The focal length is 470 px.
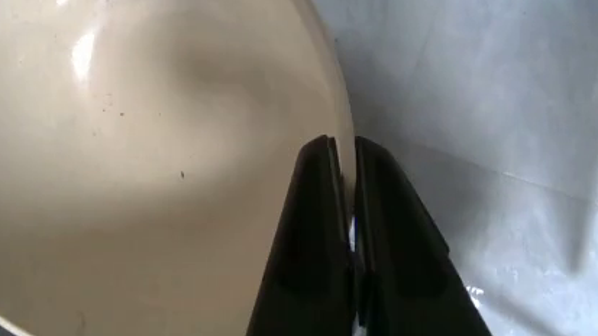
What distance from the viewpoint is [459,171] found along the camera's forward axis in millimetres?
704

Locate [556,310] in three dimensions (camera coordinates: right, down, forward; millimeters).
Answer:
(388, 215, 705)

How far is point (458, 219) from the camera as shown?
0.713 m

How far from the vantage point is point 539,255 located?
27.57 inches

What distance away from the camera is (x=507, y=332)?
28.27 inches

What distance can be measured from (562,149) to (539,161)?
3.6 centimetres

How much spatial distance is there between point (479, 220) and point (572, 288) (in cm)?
17.0

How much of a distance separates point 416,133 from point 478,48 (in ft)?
0.498

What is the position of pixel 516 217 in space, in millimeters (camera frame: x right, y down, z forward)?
(324, 74, 700)

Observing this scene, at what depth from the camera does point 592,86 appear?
0.667m

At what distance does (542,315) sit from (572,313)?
44 mm

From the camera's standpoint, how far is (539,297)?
2.319 feet

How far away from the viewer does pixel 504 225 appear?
70.4 centimetres

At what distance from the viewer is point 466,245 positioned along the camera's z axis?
0.715m

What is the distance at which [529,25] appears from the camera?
2.198ft

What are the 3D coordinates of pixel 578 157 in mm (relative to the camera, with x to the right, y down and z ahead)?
(407, -16, 679)

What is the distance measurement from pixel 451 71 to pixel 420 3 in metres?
0.108

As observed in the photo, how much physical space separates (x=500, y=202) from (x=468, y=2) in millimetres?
297
